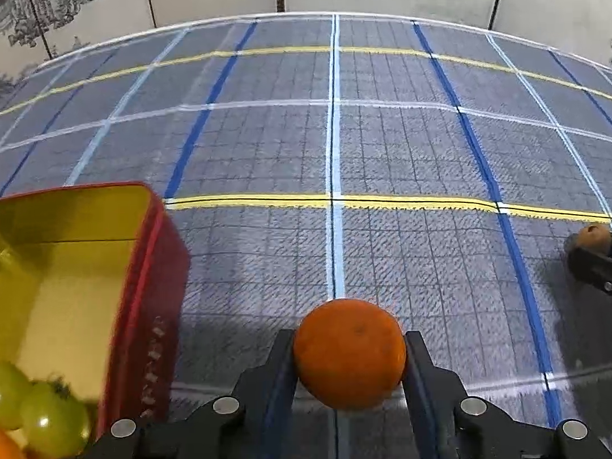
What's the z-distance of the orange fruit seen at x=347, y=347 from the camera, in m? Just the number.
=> 0.10
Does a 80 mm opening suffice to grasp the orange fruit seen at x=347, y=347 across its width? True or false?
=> true
